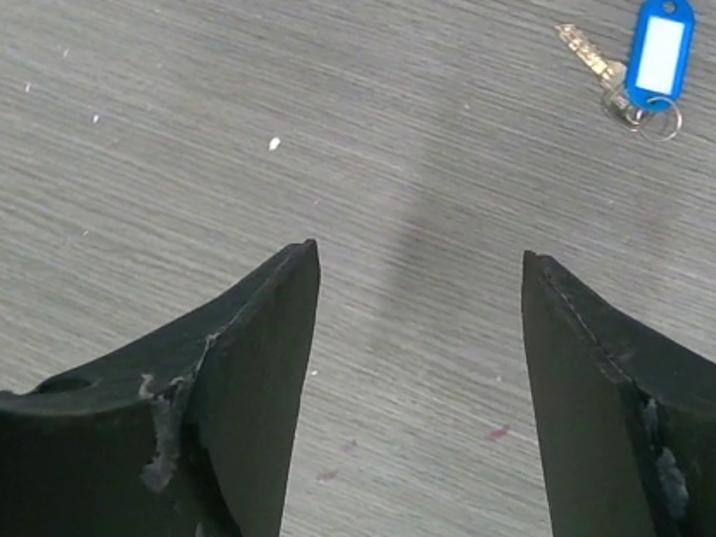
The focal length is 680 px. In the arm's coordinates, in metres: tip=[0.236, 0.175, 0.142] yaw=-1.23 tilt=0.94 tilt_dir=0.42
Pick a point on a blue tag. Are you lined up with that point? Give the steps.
Blue tag: pixel (665, 23)
Spot straight below the gripper: (458, 252)
Error right in the picture ≈ 0.083 m
Error up in the picture ≈ 0.091 m
Picture right, in the arm's axes = (cos(yaw), sin(yaw)) = (cos(-1.23), sin(-1.23)) = (0.334, -0.942)
Picture up, in the arm's axes = (-sin(yaw), cos(yaw)) = (0.942, 0.334)
Move = error right · picture right + error up · picture up = 0.083 · (0.334, -0.942) + 0.091 · (0.942, 0.334) = (0.113, -0.048) m
New position = tip + move = (0.236, 0.175) + (0.113, -0.048) = (0.349, 0.127) m
Distance to move = √(0.113² + (-0.048)²) = 0.123 m
Lined up (within 0.02 m)? 0.123 ≥ 0.02, so no
